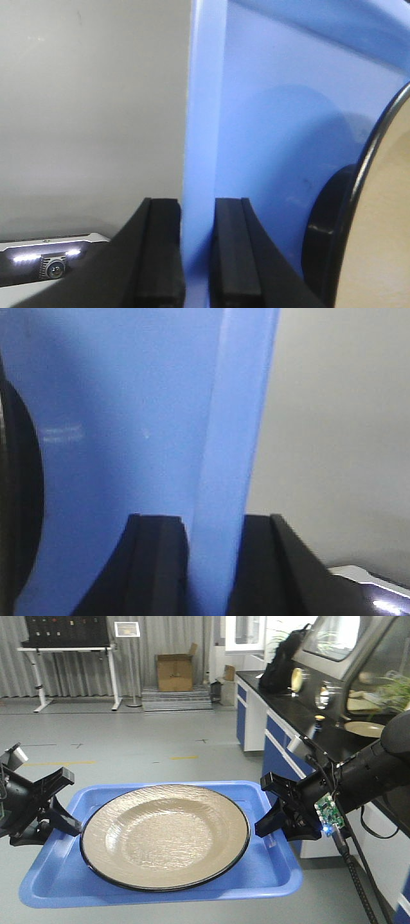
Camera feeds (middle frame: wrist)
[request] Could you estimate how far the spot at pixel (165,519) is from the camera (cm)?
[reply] I'd say 10.9 centimetres.
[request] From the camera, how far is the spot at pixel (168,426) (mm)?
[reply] Maybe 148 millimetres.
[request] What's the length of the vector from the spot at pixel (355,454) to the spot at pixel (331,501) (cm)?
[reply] That's roughly 13.2 centimetres.
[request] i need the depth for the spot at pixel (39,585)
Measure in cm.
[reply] 18.3 centimetres or so.
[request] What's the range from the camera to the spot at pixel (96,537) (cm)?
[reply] 17.2 centimetres.
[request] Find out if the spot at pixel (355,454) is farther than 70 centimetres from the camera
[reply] Yes.
